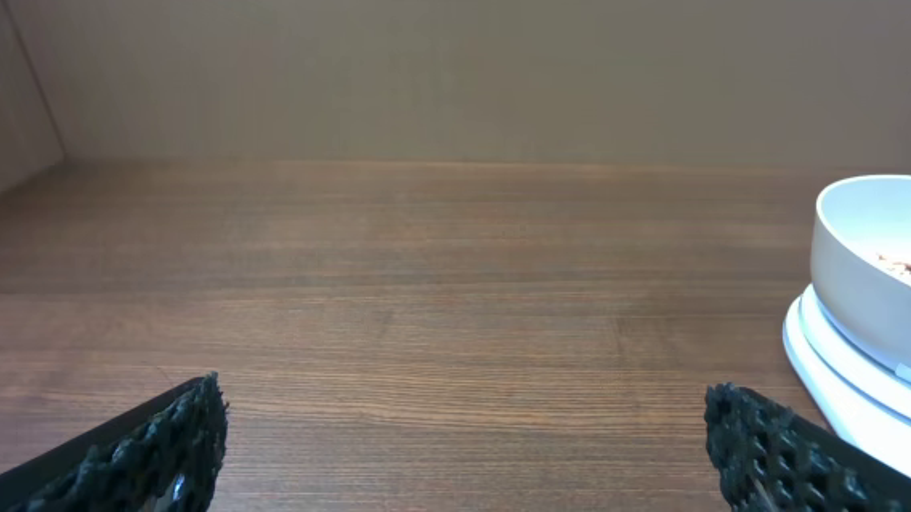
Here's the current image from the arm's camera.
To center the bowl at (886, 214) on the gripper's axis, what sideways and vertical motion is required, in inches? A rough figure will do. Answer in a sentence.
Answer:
Aligning the claw with the bowl at (886, 214) in the gripper's own frame takes 11 inches right and 3 inches down.
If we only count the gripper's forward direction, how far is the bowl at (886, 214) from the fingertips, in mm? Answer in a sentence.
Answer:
In the pointing direction, the distance still to close between the jaws and the bowl at (886, 214) is 247 millimeters.
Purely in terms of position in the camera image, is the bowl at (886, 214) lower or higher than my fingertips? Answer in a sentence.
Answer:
The bowl at (886, 214) is higher in the camera image.
